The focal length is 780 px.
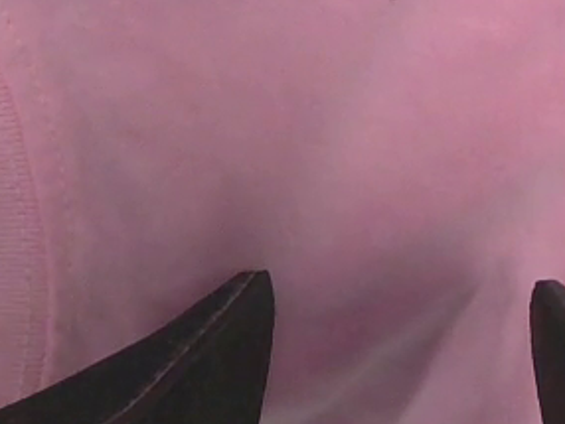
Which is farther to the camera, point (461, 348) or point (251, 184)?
point (461, 348)

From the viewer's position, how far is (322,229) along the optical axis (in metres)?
0.149

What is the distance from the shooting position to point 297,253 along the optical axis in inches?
5.87

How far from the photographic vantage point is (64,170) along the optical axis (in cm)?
13.4

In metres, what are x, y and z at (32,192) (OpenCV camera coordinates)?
(-0.040, -0.003, 0.133)

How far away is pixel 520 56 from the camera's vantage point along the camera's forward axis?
146 mm

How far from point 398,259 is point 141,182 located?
5.1cm

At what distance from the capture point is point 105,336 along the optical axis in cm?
14.4

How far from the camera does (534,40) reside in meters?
0.145

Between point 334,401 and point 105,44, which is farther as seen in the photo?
point 334,401

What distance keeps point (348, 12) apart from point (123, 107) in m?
0.042

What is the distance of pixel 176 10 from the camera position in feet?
0.430

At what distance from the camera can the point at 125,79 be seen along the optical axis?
0.133 m

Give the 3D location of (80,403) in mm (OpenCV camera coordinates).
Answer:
(-22, 21, 89)

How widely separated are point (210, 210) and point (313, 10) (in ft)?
0.130

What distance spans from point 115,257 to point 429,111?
0.206 ft

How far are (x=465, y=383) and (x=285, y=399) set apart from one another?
40 mm

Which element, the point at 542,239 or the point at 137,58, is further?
the point at 542,239

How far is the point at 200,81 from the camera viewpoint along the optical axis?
13.6cm

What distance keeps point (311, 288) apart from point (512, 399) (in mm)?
57

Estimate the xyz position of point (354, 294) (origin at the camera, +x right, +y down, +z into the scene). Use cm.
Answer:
(1.5, 1.6, 15.4)
